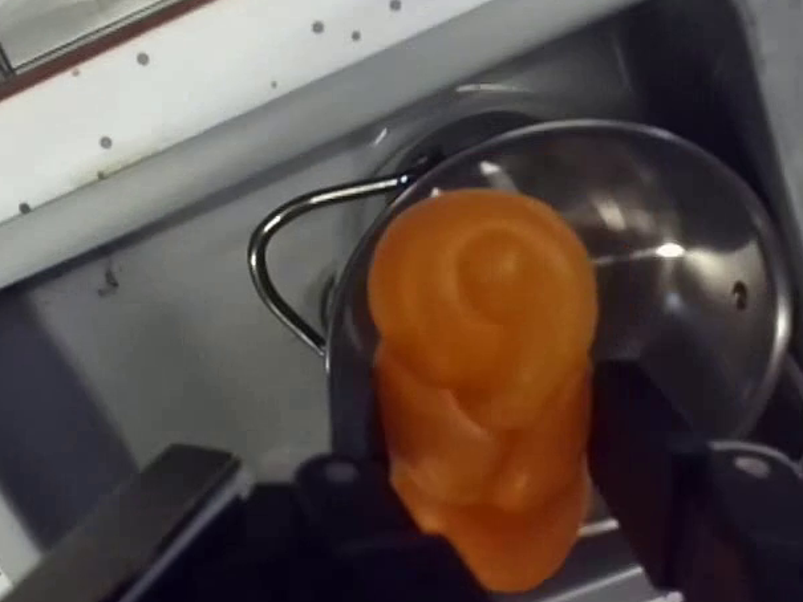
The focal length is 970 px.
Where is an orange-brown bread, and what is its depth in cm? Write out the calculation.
Location: (485, 366)
Edges: (377, 391), (591, 391)
Span in pixels = 591 - 377 = 214 px
Real span ≈ 3.3 cm
Depth = focal length * real span / span in pixels = 970 * 3.3 / 214 = 15.0 cm
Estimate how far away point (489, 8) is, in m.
0.237
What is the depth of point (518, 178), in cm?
23.3
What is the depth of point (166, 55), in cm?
23.5
